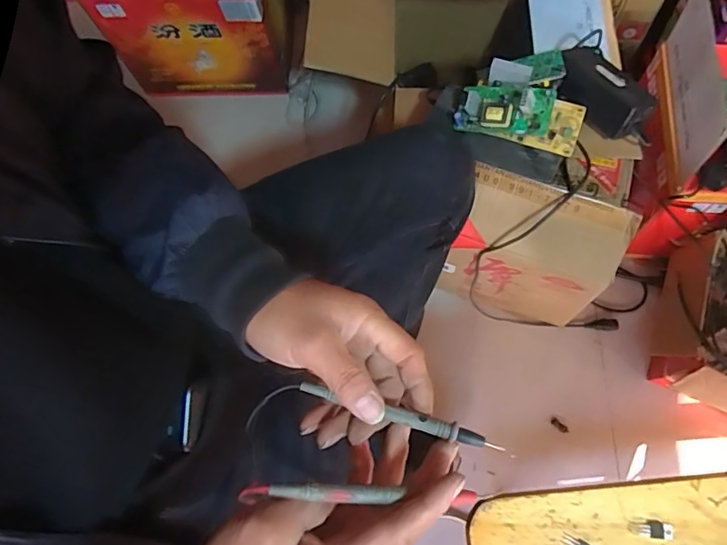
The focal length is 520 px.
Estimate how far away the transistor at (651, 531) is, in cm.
37.3
